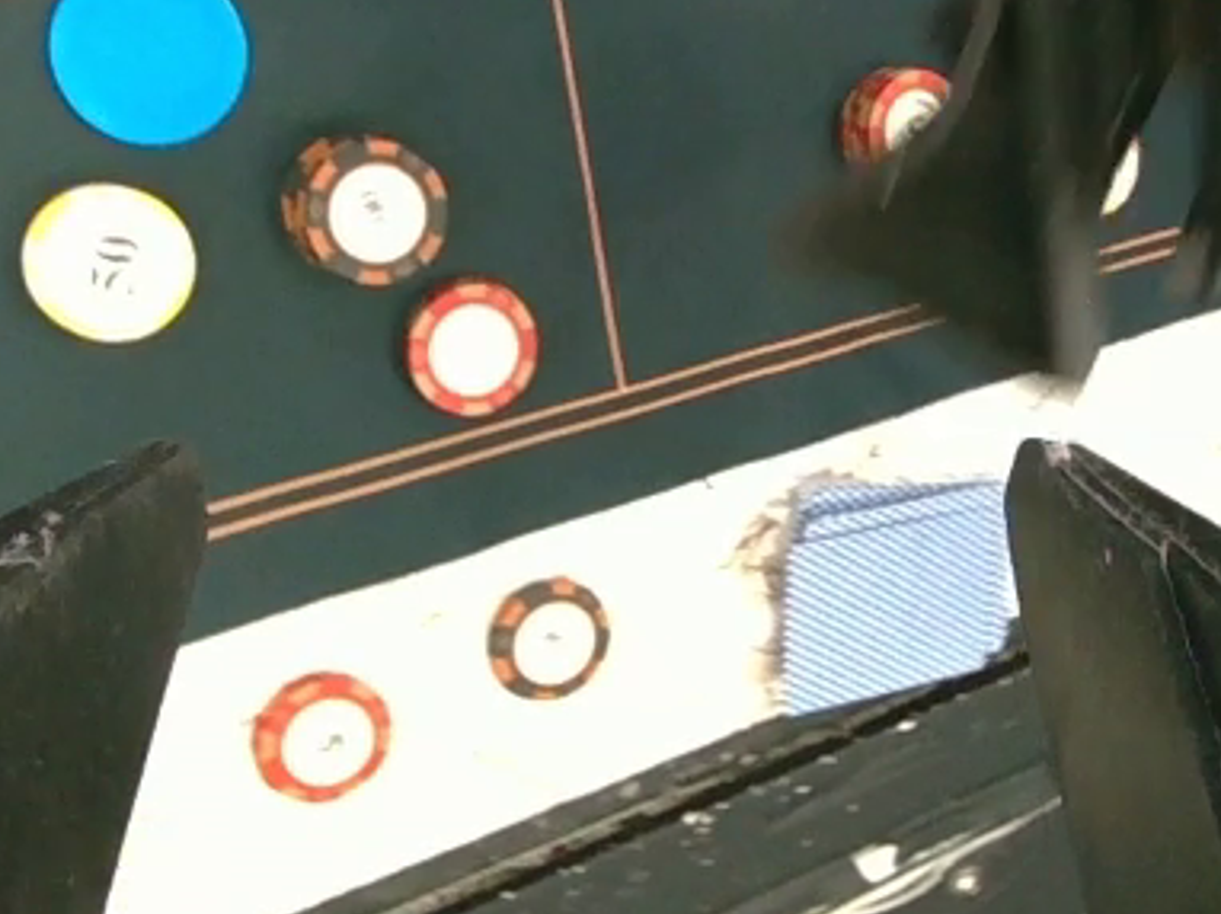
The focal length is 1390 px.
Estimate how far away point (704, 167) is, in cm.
45.5
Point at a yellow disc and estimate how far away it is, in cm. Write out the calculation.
Pixel: (103, 238)
Endpoints: (110, 186), (110, 343)
Size in the image = 343 - 186 = 157 px
Real size ≈ 4.1 cm
Depth = focal length · real size / size in the image = 1390 · 4.1 / 157 = 36.3 cm
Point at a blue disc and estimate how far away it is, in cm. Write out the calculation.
Pixel: (151, 46)
Endpoints: (49, 51), (247, 51)
Size in the image = 247 - 49 = 198 px
Real size ≈ 5.0 cm
Depth = focal length · real size / size in the image = 1390 · 5.0 / 198 = 35.1 cm
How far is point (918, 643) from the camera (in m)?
0.498
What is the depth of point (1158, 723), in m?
0.107
